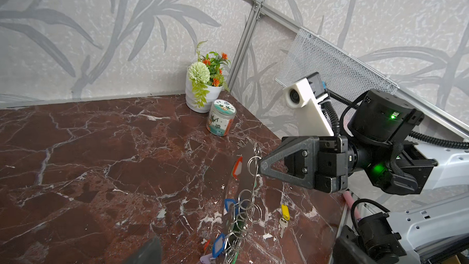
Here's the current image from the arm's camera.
Along the gripper's pointing direction, the yellow tag at 285,212 lies ahead of the fingertips by 31 centimeters.
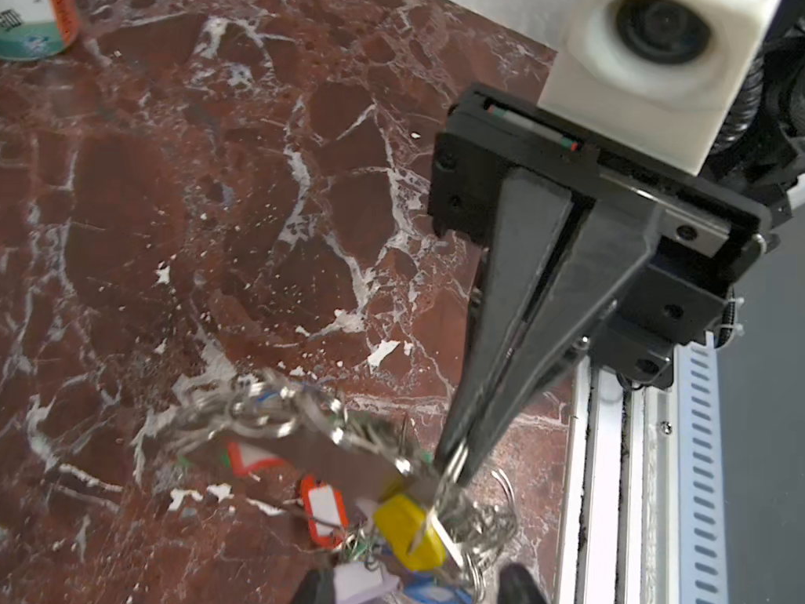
Along the gripper's pointing direction, the yellow tag at 397,518 lies ahead of the fingertips by 3 centimeters.
